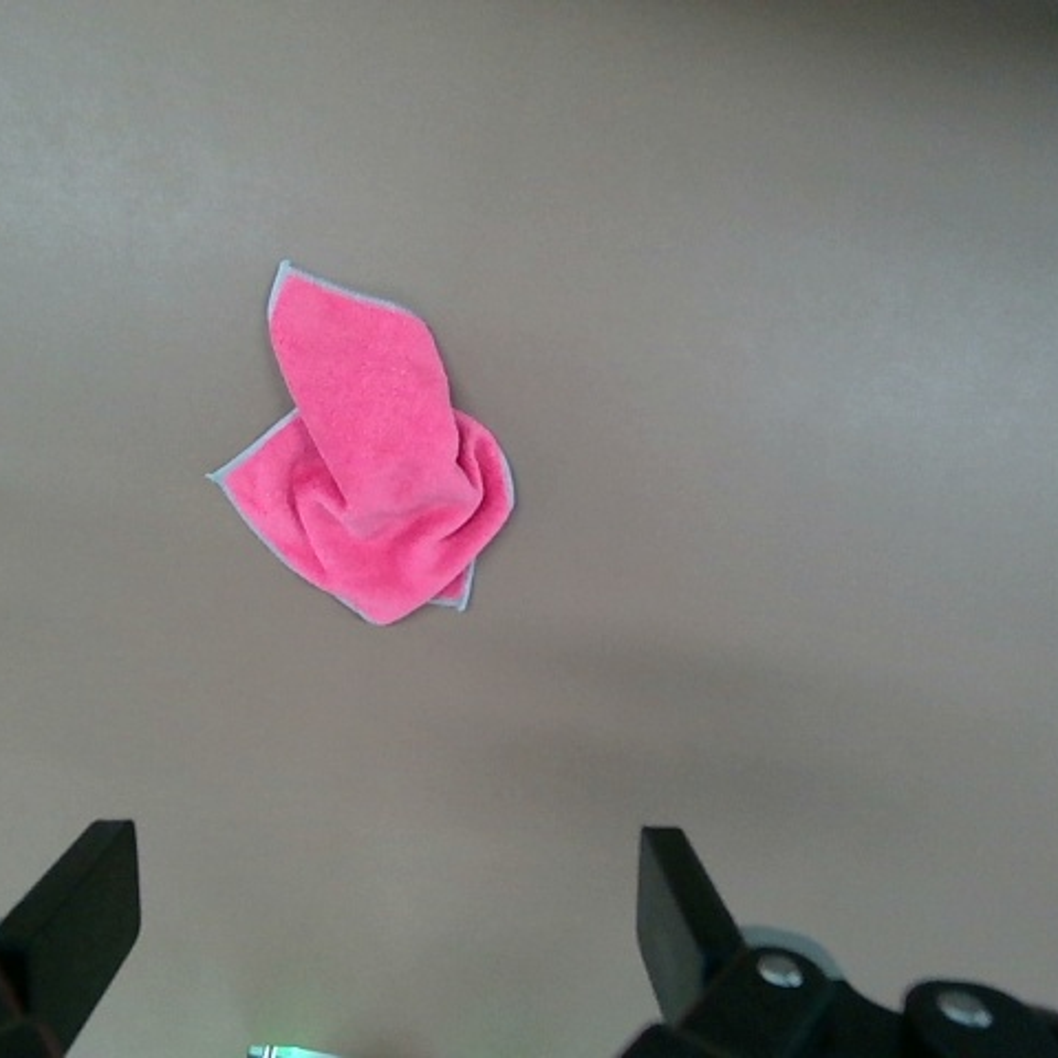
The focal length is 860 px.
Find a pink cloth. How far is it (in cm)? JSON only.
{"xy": [375, 490], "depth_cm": 55.9}
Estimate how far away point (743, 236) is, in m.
0.567
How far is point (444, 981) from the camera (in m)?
0.669
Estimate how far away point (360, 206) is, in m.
0.554
